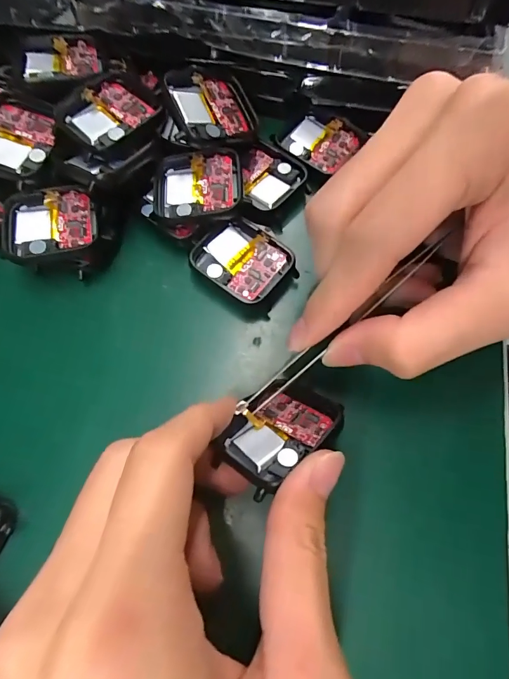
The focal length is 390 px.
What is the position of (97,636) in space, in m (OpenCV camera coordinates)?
(-0.029, 0.055, 0.071)

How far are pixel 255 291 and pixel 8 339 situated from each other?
117mm

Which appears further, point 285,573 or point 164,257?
point 164,257

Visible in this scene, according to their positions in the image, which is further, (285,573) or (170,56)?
(170,56)

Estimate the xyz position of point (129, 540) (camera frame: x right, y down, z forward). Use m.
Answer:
(-0.028, 0.045, 0.087)

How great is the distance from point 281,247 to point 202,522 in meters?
0.123

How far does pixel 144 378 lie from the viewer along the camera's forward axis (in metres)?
0.187

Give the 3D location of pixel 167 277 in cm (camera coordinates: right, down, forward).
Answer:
(-4.3, -3.1, 19.1)

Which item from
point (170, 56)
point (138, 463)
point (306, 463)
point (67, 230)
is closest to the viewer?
point (138, 463)

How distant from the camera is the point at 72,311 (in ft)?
0.608

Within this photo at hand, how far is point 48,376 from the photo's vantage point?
17.8 cm

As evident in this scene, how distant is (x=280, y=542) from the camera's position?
0.113 m

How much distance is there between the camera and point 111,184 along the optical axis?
0.562 feet

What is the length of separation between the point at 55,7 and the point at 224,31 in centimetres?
8.7

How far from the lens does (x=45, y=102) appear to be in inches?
7.25

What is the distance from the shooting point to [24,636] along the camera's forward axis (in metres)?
0.080

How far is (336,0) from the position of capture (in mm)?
173

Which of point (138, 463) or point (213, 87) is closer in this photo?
point (138, 463)

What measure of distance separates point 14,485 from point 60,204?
0.411ft

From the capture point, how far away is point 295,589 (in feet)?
0.345

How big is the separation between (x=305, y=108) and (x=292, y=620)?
0.229 metres

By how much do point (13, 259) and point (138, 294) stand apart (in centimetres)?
5.5

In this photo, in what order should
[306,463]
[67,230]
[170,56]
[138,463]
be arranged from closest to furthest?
[138,463] < [306,463] < [67,230] < [170,56]
